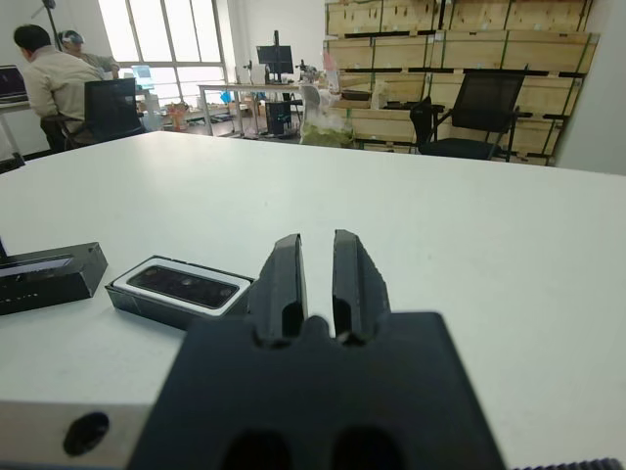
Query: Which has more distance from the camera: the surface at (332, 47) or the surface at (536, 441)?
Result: the surface at (332, 47)
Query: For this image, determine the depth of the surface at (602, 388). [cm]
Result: 17.7cm
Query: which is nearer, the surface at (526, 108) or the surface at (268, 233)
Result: the surface at (268, 233)
